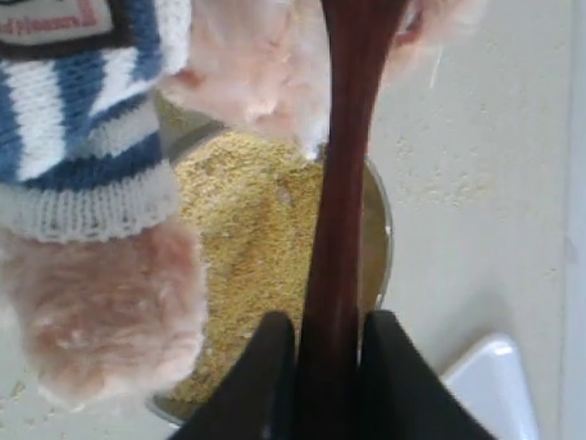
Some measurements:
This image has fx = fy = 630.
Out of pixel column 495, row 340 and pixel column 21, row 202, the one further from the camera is pixel column 495, row 340.
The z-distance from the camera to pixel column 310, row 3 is 15.4 centimetres.
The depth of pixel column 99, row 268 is 15.3 centimetres.
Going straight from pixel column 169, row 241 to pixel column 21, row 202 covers 3.6 centimetres.
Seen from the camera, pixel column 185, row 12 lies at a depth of 13.9 centimetres.
